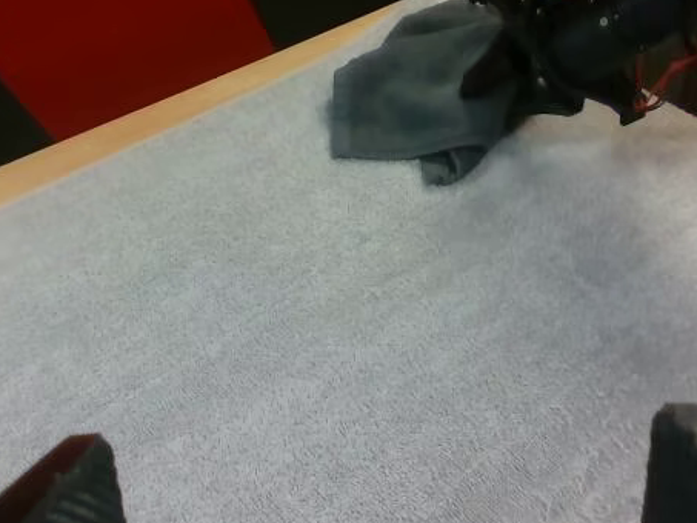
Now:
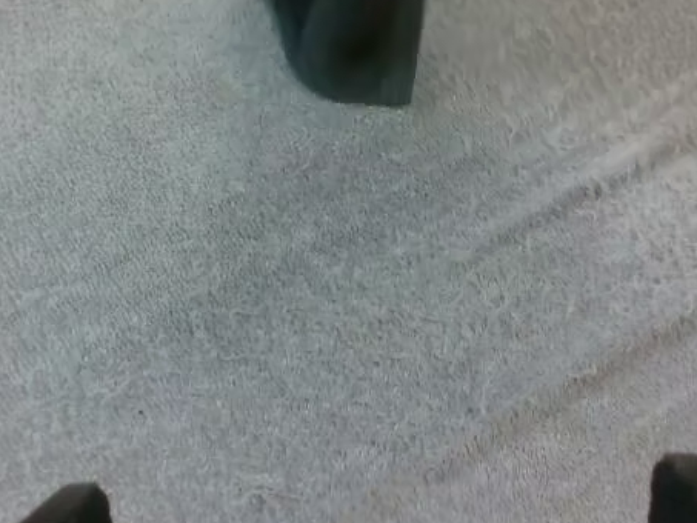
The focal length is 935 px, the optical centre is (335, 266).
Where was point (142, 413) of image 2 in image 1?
out of view
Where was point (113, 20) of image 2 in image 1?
[181, 469]
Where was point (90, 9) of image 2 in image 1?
[162, 463]
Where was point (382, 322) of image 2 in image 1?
out of view
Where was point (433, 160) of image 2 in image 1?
out of view
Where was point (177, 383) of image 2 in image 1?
out of view
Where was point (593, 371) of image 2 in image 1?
out of view
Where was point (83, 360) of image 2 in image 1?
out of view
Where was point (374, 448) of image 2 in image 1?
out of view
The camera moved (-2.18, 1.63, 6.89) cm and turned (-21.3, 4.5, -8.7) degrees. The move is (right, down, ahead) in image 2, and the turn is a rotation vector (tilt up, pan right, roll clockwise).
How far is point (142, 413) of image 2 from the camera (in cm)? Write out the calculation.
Match in image 1: out of view, so can't triangulate
Depth ≈ 36.5 cm
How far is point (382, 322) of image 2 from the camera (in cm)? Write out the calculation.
Match in image 1: out of view, so can't triangulate
Depth ≈ 39.5 cm
